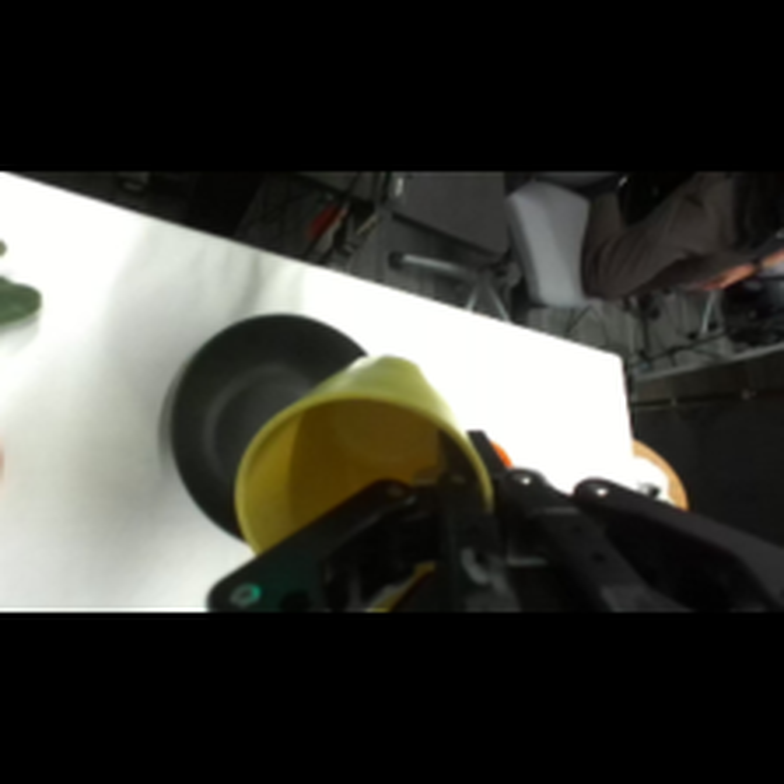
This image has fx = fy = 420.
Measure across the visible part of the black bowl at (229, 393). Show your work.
Physical span ≈ 14.4 cm
Edge pixels: (186, 486), (301, 319)
Span in pixels = sqrt((301 - 186)^2 + (486 - 319)^2) = 203 px
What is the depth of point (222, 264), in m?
0.366
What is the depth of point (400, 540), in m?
0.117
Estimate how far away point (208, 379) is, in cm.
31.6
